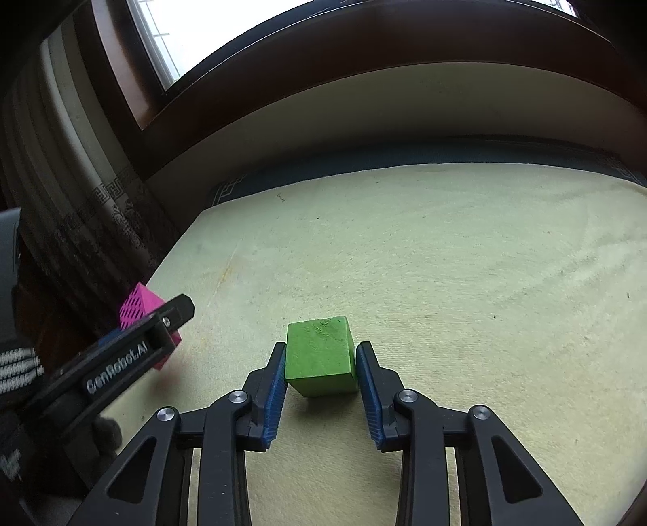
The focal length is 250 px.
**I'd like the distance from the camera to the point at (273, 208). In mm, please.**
283

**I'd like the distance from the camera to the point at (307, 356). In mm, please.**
107

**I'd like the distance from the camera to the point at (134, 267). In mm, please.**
528

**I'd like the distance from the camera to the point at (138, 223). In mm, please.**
479

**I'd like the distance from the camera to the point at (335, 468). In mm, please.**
95

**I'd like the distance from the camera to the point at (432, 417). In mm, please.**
64

